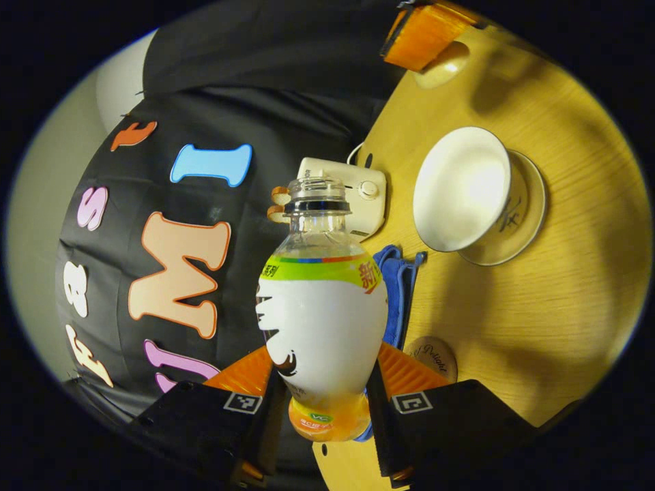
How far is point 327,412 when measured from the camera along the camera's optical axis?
0.080 meters

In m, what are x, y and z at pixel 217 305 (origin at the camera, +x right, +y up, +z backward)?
(-0.326, -0.199, -0.570)

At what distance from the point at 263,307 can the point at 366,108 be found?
1.153m

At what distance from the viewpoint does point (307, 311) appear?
69mm

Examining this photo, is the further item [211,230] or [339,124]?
[339,124]

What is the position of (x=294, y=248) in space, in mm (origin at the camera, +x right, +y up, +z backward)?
(-13, -1, -83)

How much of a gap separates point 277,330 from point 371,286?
0.129 ft

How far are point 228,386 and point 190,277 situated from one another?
2.037 ft

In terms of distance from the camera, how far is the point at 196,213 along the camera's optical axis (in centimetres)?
61.9

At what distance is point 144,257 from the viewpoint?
533 mm

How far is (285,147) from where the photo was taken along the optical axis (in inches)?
27.51

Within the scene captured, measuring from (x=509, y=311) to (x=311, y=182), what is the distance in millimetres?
168

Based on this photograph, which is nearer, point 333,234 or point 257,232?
point 333,234

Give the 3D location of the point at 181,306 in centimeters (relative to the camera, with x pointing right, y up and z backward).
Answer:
(-44.1, -20.6, -53.1)

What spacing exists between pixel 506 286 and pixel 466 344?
0.222ft

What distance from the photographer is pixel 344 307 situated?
7.0 cm

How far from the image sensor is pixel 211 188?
65.0 centimetres

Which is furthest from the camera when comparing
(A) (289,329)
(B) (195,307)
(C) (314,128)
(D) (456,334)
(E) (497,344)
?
(C) (314,128)

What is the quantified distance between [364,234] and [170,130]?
995 millimetres

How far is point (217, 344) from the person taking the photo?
21.56 inches

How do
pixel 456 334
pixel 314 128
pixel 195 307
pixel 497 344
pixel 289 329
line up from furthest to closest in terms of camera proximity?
pixel 314 128 → pixel 195 307 → pixel 456 334 → pixel 497 344 → pixel 289 329

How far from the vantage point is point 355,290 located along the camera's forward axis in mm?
73
